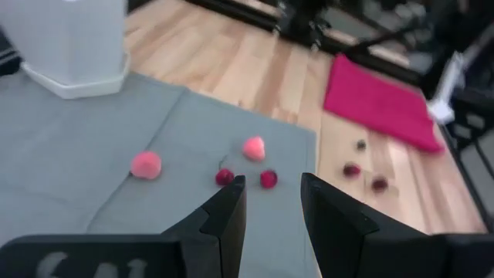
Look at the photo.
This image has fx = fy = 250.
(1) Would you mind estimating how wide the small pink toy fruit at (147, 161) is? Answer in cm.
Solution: 3.1 centimeters
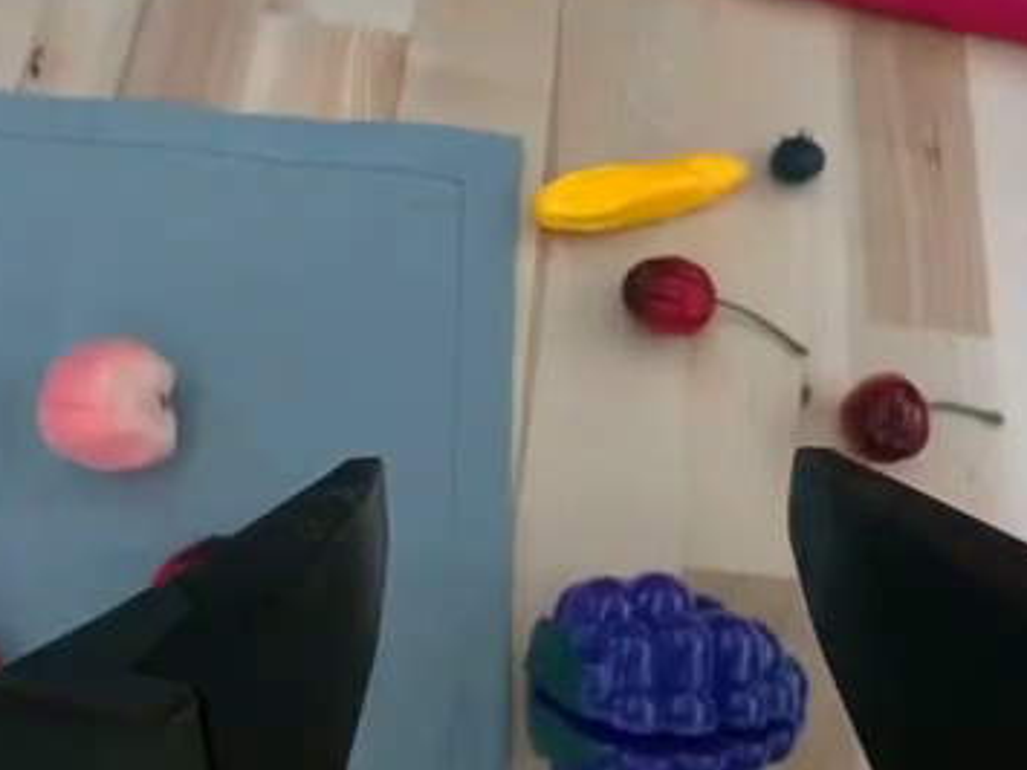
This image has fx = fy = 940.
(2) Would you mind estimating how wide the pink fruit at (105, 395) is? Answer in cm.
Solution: 2.9 centimeters
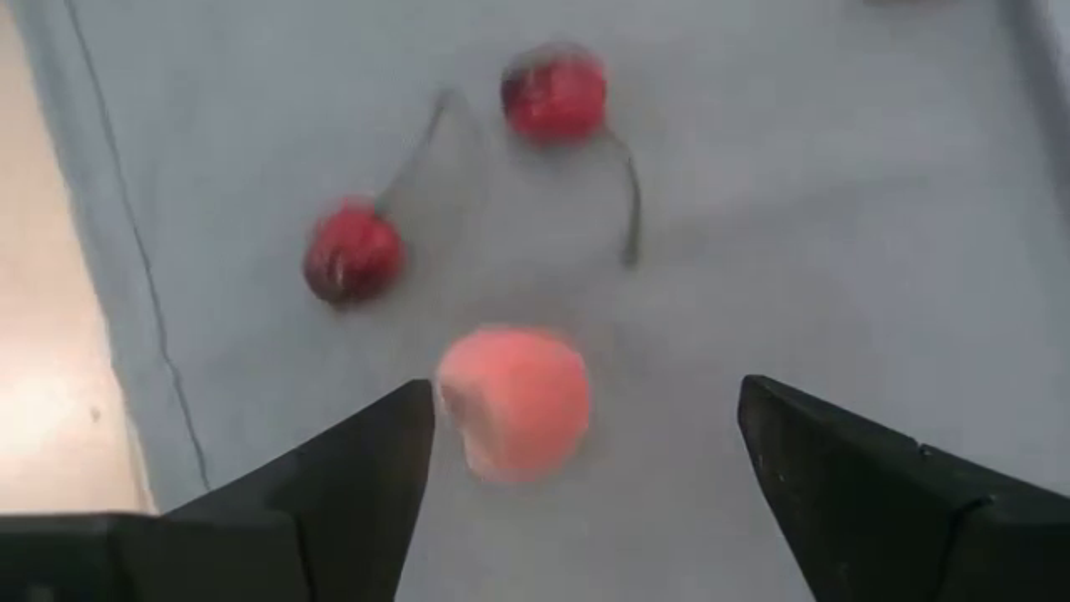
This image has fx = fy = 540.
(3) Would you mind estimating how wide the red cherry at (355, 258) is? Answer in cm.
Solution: 2.3 centimeters
